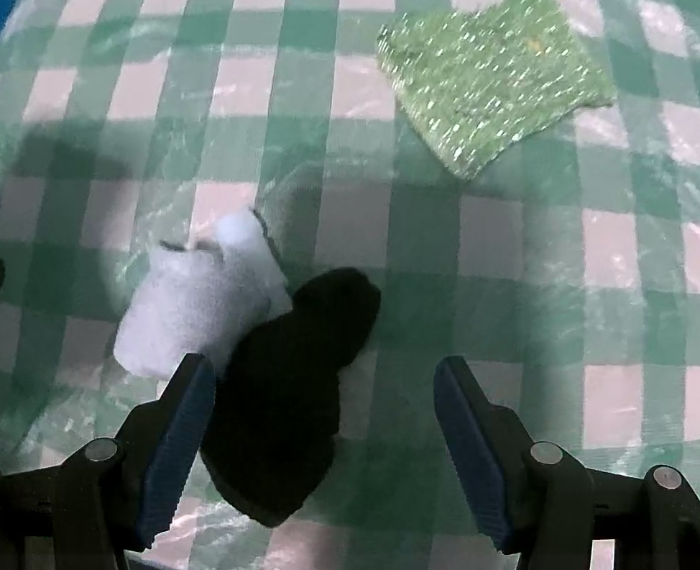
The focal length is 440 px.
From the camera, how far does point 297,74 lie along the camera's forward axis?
0.198 metres

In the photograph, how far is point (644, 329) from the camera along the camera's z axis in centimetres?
16.8

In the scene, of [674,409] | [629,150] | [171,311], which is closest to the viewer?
[171,311]

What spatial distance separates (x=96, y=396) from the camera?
0.567ft

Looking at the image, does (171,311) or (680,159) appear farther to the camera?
(680,159)

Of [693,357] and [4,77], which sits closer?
[693,357]

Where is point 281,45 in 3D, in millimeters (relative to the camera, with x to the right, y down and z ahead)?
(-34, -121, 199)

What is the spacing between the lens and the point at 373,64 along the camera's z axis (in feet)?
0.645

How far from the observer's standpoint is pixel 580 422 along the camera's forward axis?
161 mm

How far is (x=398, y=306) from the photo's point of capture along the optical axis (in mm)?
179

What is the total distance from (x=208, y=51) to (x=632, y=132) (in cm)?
22.4

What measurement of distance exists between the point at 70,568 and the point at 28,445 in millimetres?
170

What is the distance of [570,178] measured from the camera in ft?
0.599

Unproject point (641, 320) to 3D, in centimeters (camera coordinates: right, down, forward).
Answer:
(13.2, 1.8, 16.9)

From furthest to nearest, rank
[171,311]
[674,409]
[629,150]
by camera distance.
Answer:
[629,150] → [674,409] → [171,311]

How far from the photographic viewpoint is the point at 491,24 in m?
0.181

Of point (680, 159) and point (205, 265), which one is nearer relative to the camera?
point (205, 265)

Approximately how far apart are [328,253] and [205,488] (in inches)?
4.35

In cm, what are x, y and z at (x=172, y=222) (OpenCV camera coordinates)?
(-8.1, -2.8, 19.1)

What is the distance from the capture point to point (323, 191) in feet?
0.624

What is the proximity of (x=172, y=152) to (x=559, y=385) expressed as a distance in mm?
204

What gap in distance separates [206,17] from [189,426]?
21.3 cm

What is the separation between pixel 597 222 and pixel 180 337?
178 millimetres
